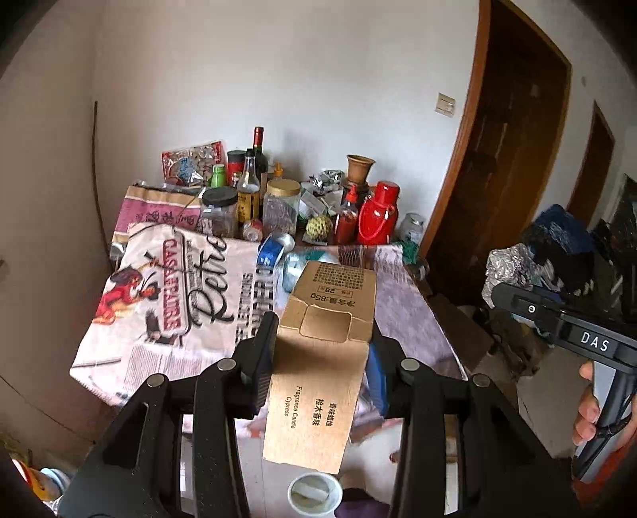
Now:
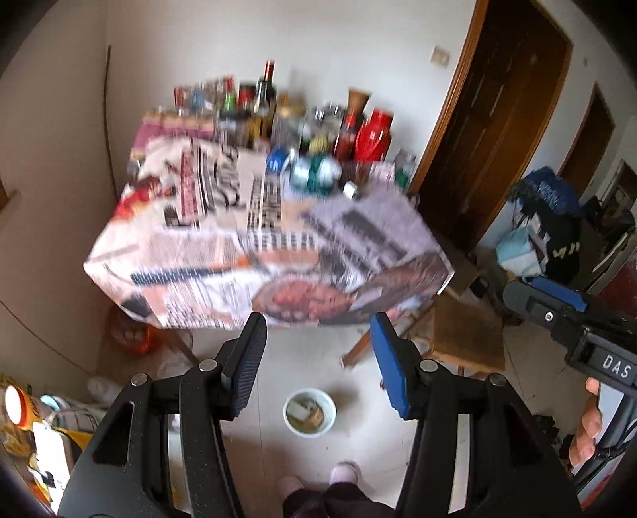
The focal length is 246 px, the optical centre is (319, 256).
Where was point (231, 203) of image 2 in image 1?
[217, 314]
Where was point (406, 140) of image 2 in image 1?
[413, 201]
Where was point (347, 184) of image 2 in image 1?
hidden
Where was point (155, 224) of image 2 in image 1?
[136, 335]
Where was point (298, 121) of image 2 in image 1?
[293, 198]
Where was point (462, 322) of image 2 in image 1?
hidden
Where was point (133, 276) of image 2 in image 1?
[118, 394]
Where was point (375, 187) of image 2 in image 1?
[381, 275]
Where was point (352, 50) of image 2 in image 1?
[350, 106]
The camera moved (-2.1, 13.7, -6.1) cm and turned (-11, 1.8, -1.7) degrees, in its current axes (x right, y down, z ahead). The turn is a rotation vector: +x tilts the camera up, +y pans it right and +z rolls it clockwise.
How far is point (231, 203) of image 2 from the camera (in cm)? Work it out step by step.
Match in image 1: (217, 314)
Lens distortion: too large to triangulate
Depth by eye ~ 50.6 cm
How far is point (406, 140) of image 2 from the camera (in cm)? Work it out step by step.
Match in image 1: (413, 201)
Lens distortion: too large to triangulate
Depth by eye ~ 103.1 cm
